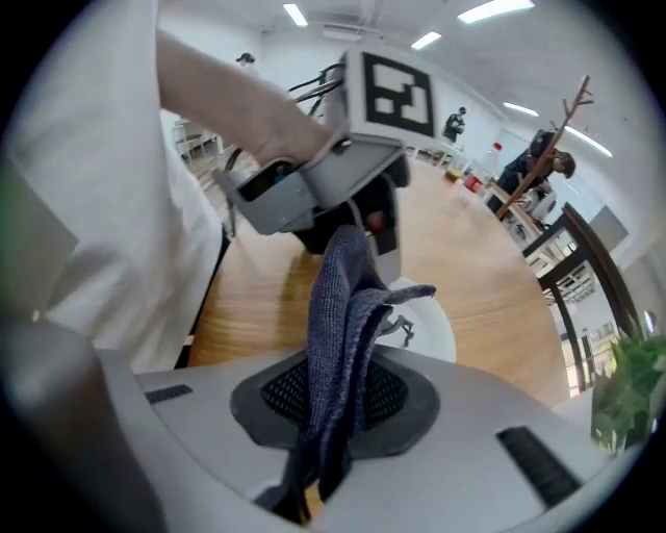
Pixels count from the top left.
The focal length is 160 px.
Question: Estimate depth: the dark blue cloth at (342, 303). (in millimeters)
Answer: about 80mm

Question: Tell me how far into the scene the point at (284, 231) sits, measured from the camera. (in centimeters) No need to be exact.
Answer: about 11cm

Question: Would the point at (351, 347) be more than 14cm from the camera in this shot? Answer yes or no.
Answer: no

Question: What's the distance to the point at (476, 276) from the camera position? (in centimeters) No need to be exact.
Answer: about 22cm

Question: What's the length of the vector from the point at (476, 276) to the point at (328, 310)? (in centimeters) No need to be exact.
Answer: about 29cm

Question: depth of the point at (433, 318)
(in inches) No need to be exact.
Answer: about 6in

